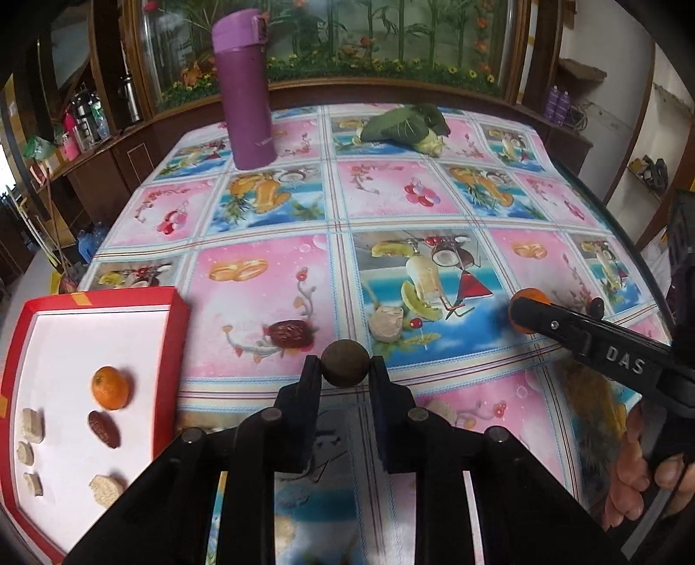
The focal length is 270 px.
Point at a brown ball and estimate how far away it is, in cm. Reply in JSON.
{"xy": [343, 360], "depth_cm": 11.9}
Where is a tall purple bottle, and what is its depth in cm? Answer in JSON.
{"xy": [247, 77], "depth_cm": 22.4}
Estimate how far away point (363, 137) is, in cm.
36.3
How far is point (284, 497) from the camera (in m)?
0.12
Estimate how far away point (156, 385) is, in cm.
12.5
